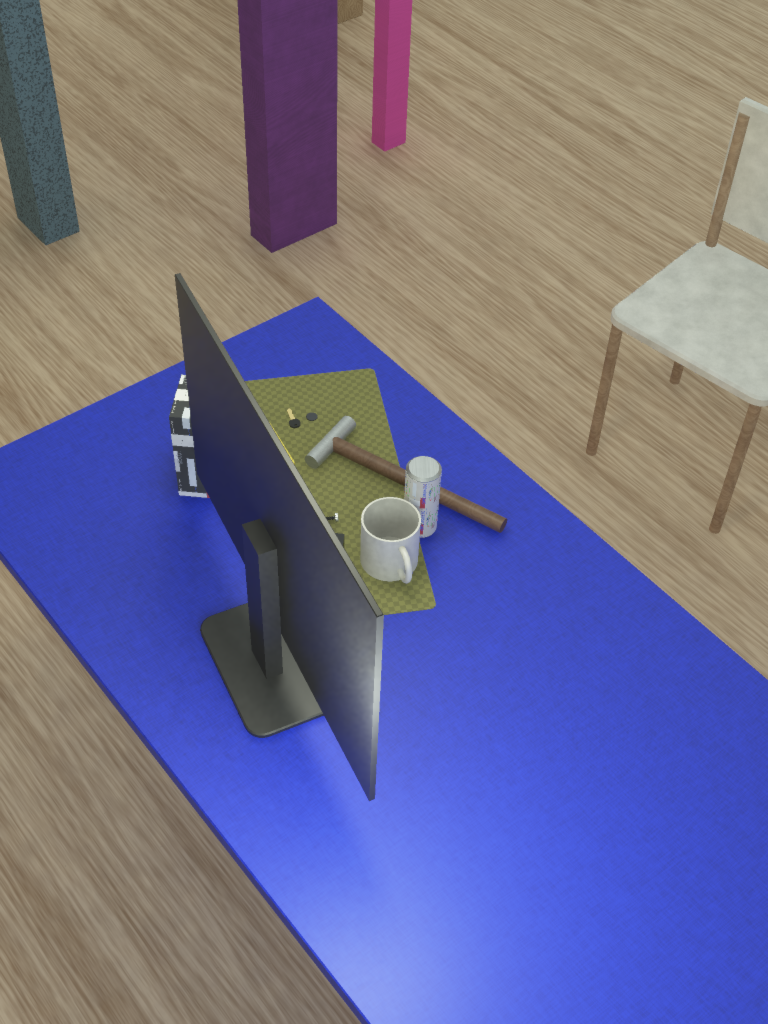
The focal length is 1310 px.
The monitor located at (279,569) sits 1.65 meters from the camera.
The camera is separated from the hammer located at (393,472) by 2.07 meters.
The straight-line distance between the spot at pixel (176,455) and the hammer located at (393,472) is 0.34 meters.
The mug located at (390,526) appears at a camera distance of 1.99 meters.
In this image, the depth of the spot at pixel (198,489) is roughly 2.04 meters.
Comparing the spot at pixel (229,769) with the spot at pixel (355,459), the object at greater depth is the spot at pixel (355,459).
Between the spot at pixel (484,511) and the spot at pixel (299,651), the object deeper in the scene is the spot at pixel (484,511).
